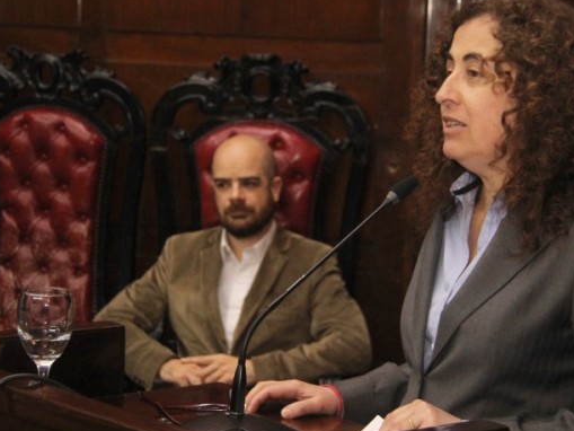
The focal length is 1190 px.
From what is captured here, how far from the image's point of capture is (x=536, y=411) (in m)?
2.00

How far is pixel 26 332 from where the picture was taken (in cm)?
205

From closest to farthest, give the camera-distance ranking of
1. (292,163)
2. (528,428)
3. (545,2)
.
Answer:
(528,428), (545,2), (292,163)

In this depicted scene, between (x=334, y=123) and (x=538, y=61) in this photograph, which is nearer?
(x=538, y=61)

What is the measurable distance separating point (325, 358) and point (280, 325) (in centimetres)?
18

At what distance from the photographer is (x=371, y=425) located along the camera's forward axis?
6.32 feet

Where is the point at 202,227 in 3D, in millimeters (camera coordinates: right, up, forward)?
(-273, -38, 3842)

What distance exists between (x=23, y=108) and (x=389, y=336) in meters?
1.47

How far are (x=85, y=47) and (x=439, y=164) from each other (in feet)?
7.22

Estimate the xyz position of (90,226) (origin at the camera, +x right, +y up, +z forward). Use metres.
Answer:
(-0.66, -0.04, 3.99)

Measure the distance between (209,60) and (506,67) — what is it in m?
2.13

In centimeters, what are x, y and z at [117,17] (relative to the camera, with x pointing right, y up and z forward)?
(-60, 71, 425)

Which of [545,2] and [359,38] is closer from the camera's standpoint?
[545,2]

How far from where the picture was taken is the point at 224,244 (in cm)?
357

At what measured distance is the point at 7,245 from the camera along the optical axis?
407cm

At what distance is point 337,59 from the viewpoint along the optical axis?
4040mm

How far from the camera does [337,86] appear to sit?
3935 millimetres

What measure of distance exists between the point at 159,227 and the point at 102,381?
5.67 feet

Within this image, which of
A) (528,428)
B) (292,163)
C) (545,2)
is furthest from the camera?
(292,163)

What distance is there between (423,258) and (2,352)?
31.7 inches

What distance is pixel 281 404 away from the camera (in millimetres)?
2109

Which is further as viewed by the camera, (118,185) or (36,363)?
(118,185)

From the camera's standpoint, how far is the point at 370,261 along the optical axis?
13.3ft
